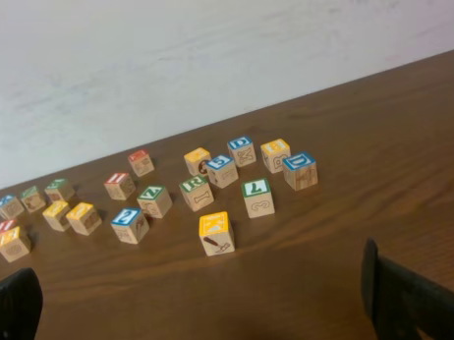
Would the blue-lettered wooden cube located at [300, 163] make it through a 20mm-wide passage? no
